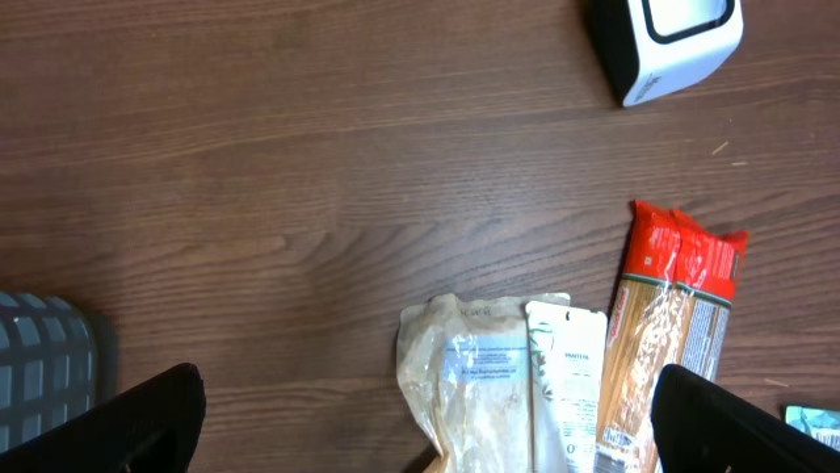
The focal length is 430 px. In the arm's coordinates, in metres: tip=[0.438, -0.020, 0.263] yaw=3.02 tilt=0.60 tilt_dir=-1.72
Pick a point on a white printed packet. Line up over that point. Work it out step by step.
White printed packet: pixel (567, 329)
Spot straight below the gripper: (414, 324)
Offset right in the image ~ 0.121 m
Offset up in the image ~ -0.002 m
Image right, in the arm's axes = (cos(yaw), sin(yaw)) = (cos(3.02), sin(3.02)) = (-0.993, 0.121)
Image up, in the arm's axes = (-sin(yaw), cos(yaw)) = (-0.121, -0.993)
Move = offset right * image right + offset up * image up = 0.121 * (-0.993, 0.121) + (-0.002) * (-0.121, -0.993) = (-0.120, 0.017) m
Goal = tip + move = (0.438, -0.020) + (-0.120, 0.017) = (0.318, -0.003) m
Distance to move = sqrt((-0.120)**2 + 0.017**2) = 0.121 m
Lined up to begin with (within 0.02 m)? 0.121 >= 0.02, so no
